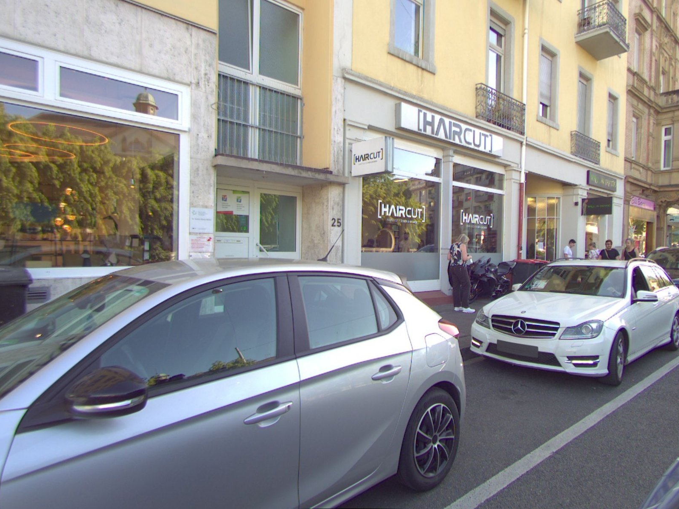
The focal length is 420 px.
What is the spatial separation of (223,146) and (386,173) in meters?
3.76

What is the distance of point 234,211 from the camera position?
24.5ft

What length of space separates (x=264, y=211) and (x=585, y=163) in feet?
39.5

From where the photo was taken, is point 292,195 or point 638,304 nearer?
point 638,304

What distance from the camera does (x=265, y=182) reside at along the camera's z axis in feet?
25.7

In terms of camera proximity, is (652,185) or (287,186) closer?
(287,186)

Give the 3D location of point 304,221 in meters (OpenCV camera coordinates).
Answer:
(-0.69, -0.63, 8.31)

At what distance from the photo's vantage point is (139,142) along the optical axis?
840cm

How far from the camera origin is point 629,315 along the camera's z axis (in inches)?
198

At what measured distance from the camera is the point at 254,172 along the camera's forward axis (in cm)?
711

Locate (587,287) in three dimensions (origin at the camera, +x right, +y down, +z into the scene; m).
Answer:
(4.00, 0.51, 6.69)

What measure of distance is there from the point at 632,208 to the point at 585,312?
55.3 feet

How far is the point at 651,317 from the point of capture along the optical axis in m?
5.43

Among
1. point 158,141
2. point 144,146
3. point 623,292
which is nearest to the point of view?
point 623,292

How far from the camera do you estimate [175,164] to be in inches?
251

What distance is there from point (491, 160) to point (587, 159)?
234 inches

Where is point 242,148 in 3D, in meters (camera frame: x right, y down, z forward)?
(-1.72, -1.82, 7.54)

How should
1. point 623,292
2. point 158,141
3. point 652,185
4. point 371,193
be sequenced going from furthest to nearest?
point 652,185 > point 371,193 > point 158,141 > point 623,292

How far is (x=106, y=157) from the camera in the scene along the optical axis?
34.9 feet

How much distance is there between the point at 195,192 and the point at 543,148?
1100cm

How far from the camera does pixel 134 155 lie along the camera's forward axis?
8.71 m

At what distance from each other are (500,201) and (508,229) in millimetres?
826

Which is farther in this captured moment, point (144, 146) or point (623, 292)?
point (144, 146)
